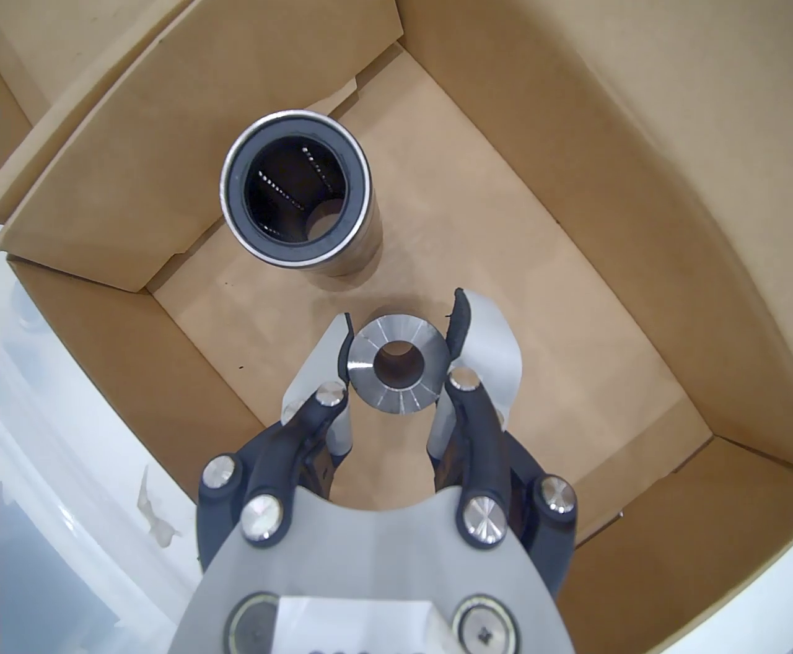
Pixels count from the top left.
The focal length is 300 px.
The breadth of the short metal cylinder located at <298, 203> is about 5 cm.
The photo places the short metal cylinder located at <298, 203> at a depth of 14 cm.
